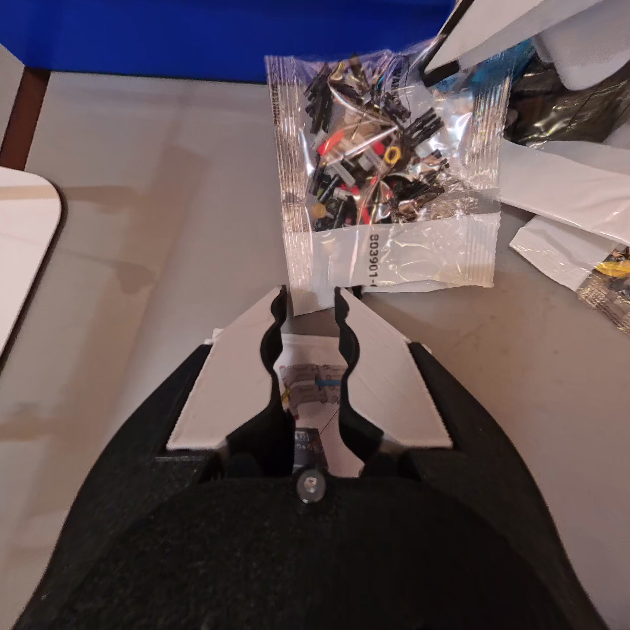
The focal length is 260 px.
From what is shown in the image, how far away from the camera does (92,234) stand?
0.560 ft

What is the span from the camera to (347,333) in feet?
0.344

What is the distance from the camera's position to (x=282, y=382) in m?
0.150

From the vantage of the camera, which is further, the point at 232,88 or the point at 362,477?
the point at 232,88

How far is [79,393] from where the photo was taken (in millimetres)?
153

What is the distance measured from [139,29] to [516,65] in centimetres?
22.0

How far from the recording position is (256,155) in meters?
0.179

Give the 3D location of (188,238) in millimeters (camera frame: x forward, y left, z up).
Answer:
(169, 81, 49)

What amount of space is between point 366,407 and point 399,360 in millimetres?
23

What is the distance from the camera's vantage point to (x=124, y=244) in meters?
0.169

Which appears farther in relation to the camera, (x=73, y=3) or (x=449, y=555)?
(x=73, y=3)

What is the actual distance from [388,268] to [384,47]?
13.6 cm

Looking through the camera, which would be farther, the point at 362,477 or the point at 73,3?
the point at 73,3

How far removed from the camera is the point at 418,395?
75 millimetres

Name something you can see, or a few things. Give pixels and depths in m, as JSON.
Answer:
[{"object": "grey table", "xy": [153, 204], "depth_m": 0.174}]

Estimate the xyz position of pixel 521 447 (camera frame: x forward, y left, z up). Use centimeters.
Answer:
(14.5, -11.3, -7.2)

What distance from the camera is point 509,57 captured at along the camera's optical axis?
124 mm

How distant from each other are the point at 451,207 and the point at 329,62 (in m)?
0.092
